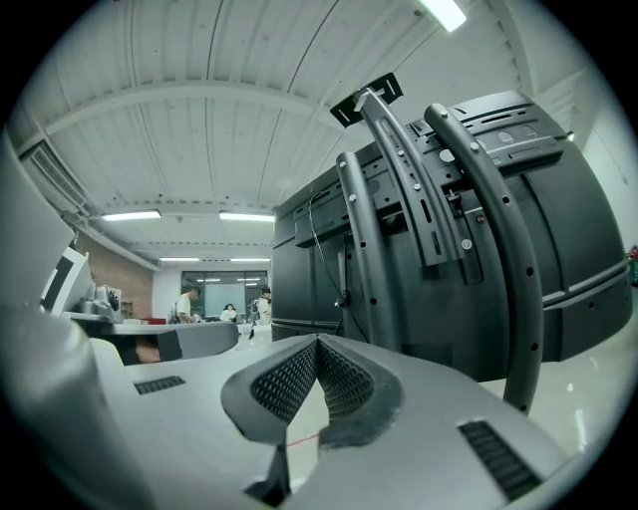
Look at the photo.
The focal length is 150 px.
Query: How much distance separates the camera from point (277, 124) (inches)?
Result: 49.0 inches
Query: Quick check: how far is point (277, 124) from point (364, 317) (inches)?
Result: 75.1 inches
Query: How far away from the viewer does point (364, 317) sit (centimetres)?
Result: 31.6 centimetres
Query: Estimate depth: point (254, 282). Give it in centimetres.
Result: 503.1 centimetres
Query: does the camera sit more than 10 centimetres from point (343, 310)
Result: Yes
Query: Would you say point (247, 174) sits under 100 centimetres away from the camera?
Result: No
